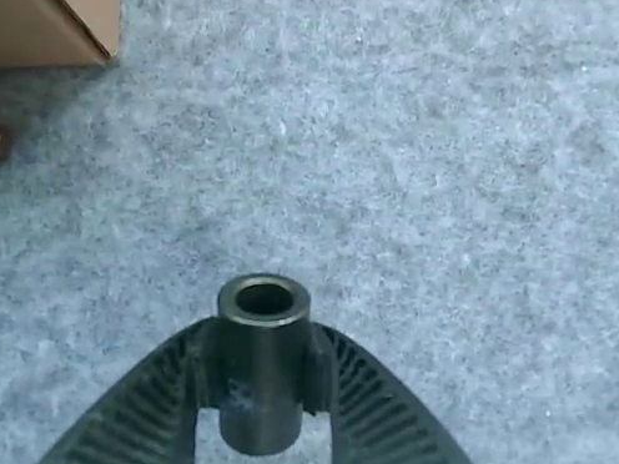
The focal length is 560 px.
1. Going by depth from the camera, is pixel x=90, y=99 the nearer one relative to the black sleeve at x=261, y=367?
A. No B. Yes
A.
